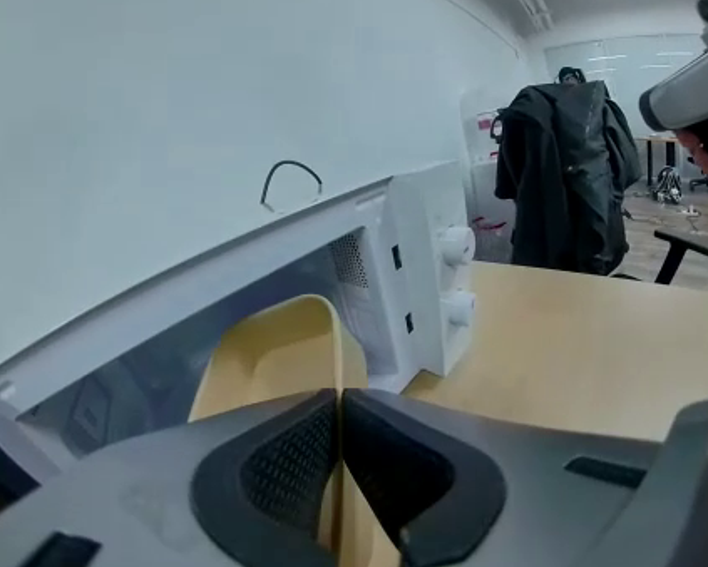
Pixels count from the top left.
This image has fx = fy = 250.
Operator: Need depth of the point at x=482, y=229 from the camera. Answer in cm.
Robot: 150.0 cm from the camera.
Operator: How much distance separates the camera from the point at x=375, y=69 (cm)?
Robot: Around 85.9 cm.
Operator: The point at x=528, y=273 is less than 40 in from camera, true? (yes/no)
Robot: yes
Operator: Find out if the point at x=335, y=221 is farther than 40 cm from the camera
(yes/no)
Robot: no
